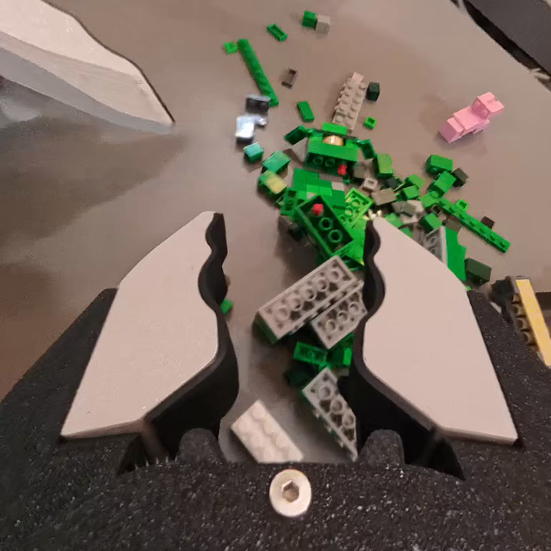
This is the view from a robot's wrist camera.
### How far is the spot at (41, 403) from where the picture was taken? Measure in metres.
around 0.069 m

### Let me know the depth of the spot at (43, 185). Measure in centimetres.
around 20.2 cm

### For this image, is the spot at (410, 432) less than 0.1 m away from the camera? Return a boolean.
true

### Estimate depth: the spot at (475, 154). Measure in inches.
around 10.1 in

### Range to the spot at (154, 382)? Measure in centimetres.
around 7.2 cm

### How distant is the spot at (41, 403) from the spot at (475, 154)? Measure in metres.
around 0.293 m

